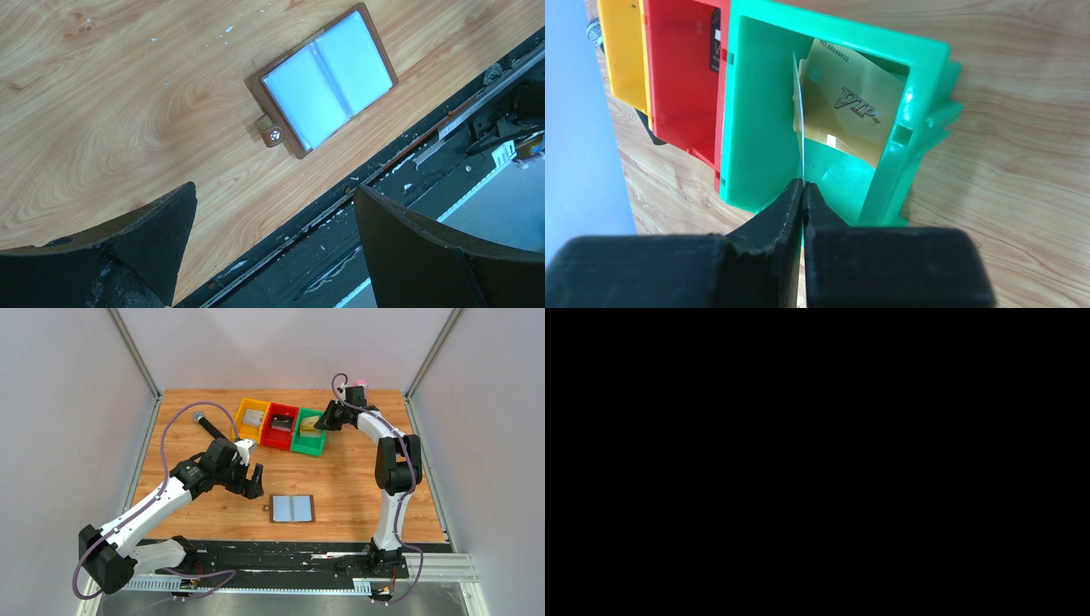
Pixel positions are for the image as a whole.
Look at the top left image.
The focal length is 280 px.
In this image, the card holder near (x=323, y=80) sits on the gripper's right.
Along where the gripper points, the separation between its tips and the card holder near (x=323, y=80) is 0.171 meters.
